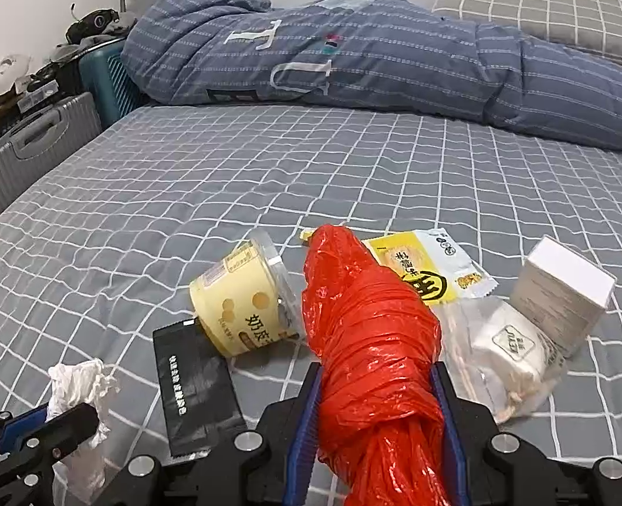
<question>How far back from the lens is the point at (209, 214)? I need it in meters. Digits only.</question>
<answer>0.445</answer>
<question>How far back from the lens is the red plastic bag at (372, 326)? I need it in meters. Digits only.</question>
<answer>0.108</answer>
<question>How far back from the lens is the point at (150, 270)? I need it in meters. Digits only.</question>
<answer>0.368</answer>
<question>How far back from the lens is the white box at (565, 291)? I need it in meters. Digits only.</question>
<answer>0.205</answer>
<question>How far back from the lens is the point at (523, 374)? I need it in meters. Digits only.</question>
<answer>0.186</answer>
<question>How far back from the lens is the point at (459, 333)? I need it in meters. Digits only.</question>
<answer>0.225</answer>
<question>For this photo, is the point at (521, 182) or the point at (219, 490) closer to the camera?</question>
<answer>point at (219, 490)</answer>
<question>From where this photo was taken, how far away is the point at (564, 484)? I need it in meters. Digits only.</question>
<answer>0.051</answer>
